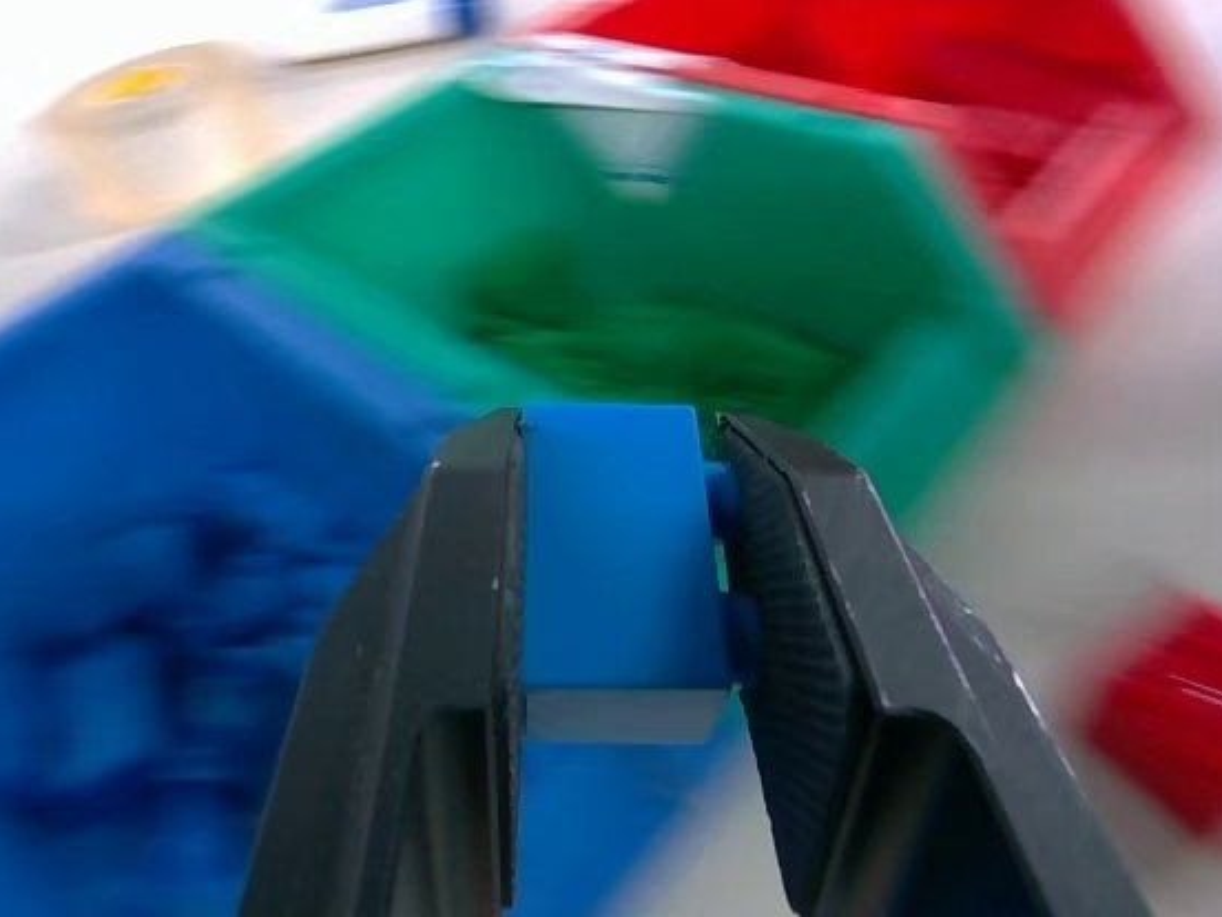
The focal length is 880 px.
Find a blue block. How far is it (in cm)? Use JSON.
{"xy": [623, 619], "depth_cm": 8.3}
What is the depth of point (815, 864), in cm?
6.4
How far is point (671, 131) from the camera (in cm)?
25.1
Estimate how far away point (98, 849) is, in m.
0.18
